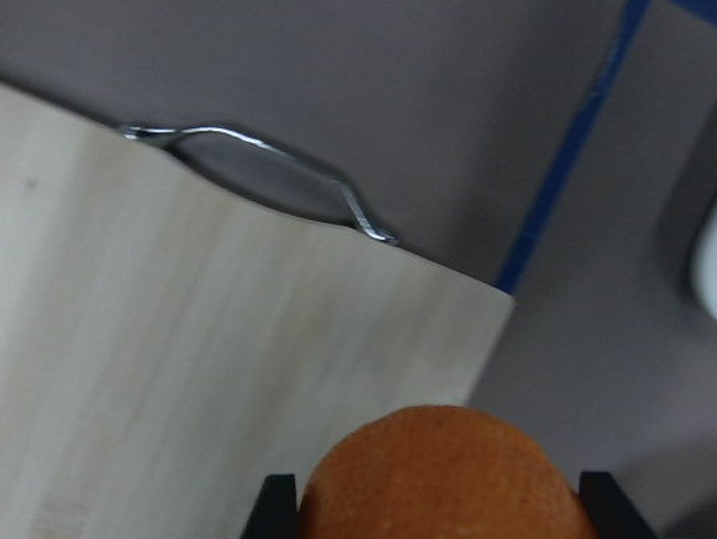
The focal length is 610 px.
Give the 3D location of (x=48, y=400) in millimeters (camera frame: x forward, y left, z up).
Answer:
(254, 126, -53)

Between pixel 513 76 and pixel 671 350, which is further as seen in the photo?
pixel 671 350

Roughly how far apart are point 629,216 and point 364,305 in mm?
129

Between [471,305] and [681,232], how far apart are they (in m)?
0.11

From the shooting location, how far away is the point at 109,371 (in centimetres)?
25.5

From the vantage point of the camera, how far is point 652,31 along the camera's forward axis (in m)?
0.26

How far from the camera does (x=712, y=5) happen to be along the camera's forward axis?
263 mm

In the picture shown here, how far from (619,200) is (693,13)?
3.40 inches

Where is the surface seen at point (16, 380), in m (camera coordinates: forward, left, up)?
(0.251, 0.137, -0.045)

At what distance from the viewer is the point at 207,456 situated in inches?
10.50

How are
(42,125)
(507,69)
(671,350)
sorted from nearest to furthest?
1. (42,125)
2. (507,69)
3. (671,350)

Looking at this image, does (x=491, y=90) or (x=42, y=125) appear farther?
(x=491, y=90)

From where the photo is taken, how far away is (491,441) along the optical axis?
5.38 inches

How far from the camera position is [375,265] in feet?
0.86

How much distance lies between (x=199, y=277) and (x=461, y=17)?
152mm

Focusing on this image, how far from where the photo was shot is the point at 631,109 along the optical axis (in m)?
0.27

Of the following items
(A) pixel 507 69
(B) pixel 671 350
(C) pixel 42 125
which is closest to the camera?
(C) pixel 42 125

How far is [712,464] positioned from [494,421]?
0.742 feet

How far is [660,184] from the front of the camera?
0.28 m

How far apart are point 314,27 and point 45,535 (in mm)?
240

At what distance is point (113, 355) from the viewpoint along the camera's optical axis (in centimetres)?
25.4

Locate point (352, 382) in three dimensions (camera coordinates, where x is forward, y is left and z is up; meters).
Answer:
(0.269, 0.003, -0.050)
